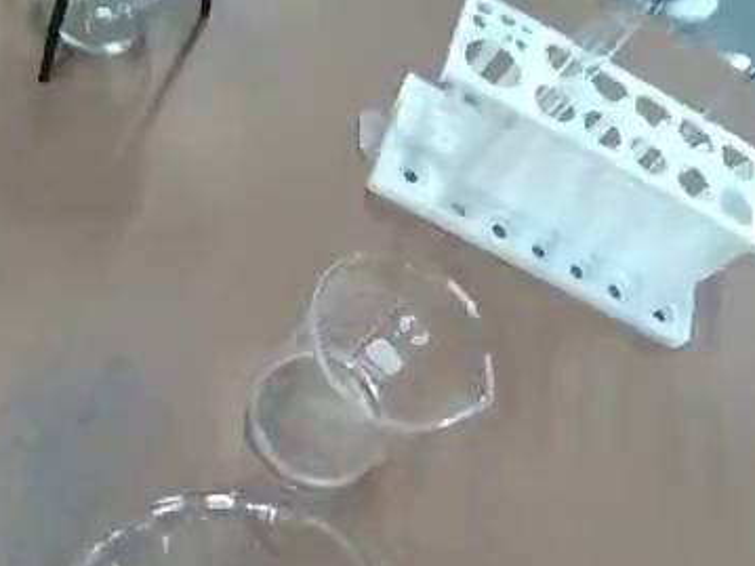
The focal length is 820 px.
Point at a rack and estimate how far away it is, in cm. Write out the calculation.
Location: (587, 194)
Opposite edges: (407, 79), (731, 262)
Span in pixels = sqrt((731 - 407)**2 + (262 - 79)**2) = 372 px
Physical span ~ 21.9 cm
Distance = focal length * physical span / span in pixels = 820 * 21.9 / 372 = 48.3 cm
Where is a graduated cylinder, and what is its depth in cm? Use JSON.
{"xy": [373, 377], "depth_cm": 41.5}
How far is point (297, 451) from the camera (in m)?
0.38
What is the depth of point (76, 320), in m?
0.38
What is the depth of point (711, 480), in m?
0.47
